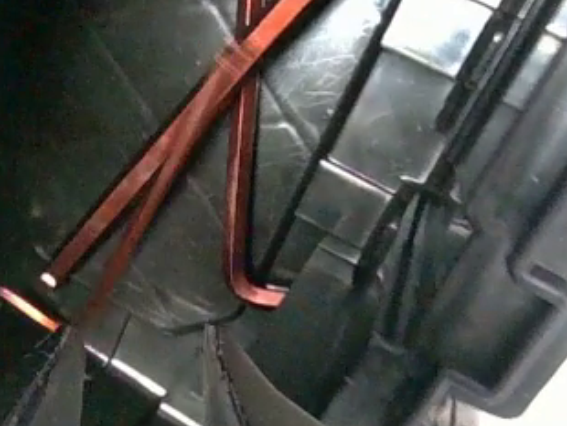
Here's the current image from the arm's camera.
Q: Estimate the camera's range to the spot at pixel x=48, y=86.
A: The depth is 253 mm.
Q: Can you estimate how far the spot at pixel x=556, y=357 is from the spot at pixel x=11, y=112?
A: approx 207 mm
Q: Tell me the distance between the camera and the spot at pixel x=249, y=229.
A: About 250 mm from the camera.
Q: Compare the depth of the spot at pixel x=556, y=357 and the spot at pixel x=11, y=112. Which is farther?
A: The spot at pixel x=11, y=112, by depth.
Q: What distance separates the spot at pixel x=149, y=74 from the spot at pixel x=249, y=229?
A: ~63 mm
